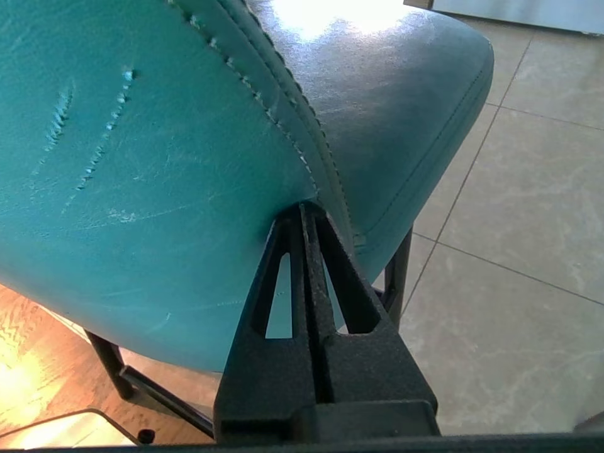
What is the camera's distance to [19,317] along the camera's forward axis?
85.5cm

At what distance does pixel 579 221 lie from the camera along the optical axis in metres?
1.03

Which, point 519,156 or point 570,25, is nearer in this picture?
point 519,156

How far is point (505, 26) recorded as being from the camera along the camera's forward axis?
166.0 cm

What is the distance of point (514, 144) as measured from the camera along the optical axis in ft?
3.97

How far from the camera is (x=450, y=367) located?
2.604 ft

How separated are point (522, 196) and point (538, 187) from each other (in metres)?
0.06

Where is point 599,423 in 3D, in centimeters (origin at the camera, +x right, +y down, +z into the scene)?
(45.2, 30.2, 65.7)

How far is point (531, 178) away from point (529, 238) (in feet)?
0.69

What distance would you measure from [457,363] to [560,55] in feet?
4.21

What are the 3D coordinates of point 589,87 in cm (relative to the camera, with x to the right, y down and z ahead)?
(91.7, -44.7, 138.0)

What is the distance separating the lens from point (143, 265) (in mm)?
129

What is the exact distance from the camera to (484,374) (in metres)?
0.79

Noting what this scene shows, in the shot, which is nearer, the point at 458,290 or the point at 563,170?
the point at 458,290

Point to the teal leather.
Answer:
(79,189)

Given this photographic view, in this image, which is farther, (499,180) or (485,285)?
(499,180)

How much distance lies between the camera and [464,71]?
33.5 cm

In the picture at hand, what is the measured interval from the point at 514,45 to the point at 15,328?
1827 millimetres
